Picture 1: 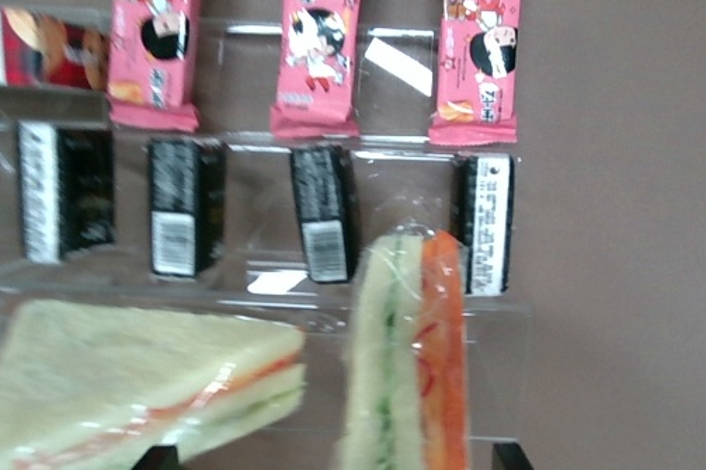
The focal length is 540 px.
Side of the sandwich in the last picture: left.
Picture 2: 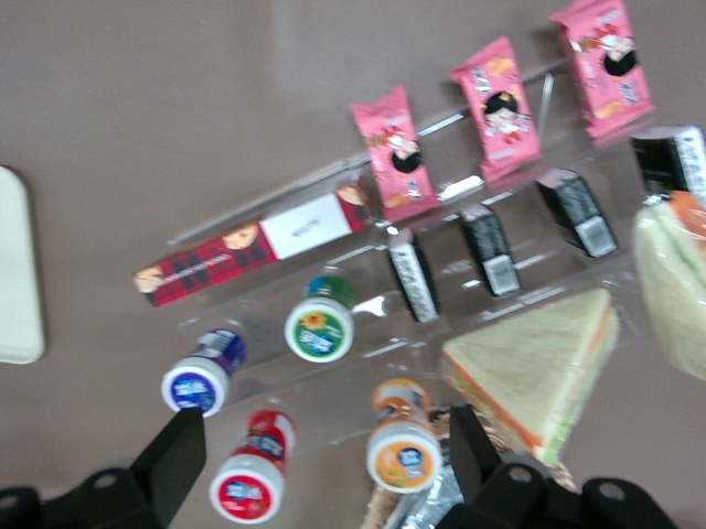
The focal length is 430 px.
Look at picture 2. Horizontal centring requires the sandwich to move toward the left.
